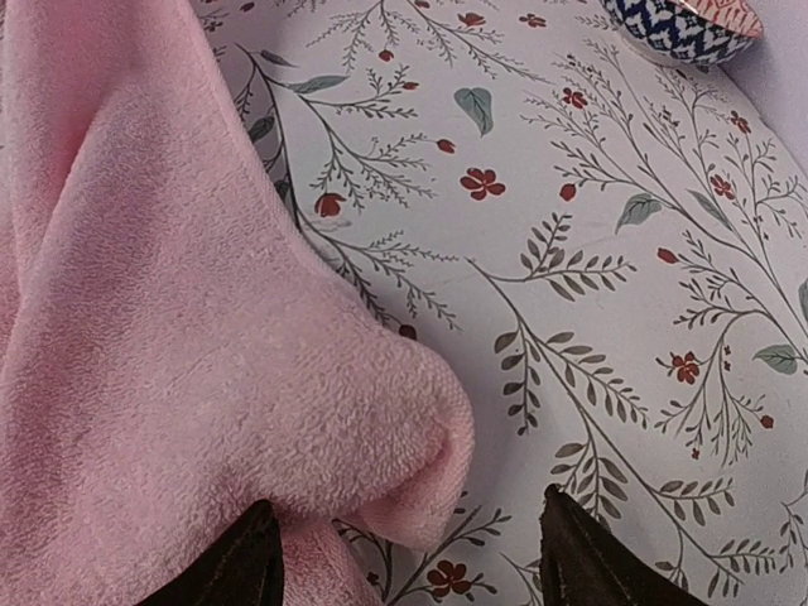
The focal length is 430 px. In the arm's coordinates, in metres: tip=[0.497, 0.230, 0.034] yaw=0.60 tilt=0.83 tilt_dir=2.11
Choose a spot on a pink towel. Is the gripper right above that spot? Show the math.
Pink towel: pixel (195, 373)
Going straight down, the gripper lands at: (407, 512)
Offset right in the picture ≈ -0.063 m
Offset up in the picture ≈ 0.038 m
Picture right, in the arm's axes = (cos(yaw), sin(yaw)) = (cos(0.60), sin(0.60)) = (0.825, 0.565)
Picture up, in the arm's axes = (-sin(yaw), cos(yaw)) = (-0.565, 0.825)
Move = offset right × picture right + offset up × picture up = -0.063 × (0.825, 0.565) + 0.038 × (-0.565, 0.825) = (-0.073, -0.004) m
Goal = tip + move = (0.497, 0.230) + (-0.073, -0.004) = (0.424, 0.226) m
Distance to move = √((-0.073)² + (-0.004)²) = 0.073 m
Lined up (within 0.02 m)? 0.073 ≥ 0.02, so no
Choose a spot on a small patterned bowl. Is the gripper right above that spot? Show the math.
Small patterned bowl: pixel (702, 32)
Going straight down, the gripper lands at: (407, 512)
Offset right in the picture ≈ 0.153 m
Offset up in the picture ≈ 0.194 m
Picture right, in the arm's axes = (cos(yaw), sin(yaw)) = (cos(0.60), sin(0.60)) = (0.825, 0.565)
Picture up, in the arm's axes = (-sin(yaw), cos(yaw)) = (-0.565, 0.825)
Move = offset right × picture right + offset up × picture up = 0.153 × (0.825, 0.565) + 0.194 × (-0.565, 0.825) = (0.017, 0.246) m
Goal = tip + move = (0.497, 0.230) + (0.017, 0.246) = (0.514, 0.476) m
Distance to move = √(0.017² + 0.246²) = 0.247 m
Lined up (within 0.02 m)? 0.247 ≥ 0.02, so no
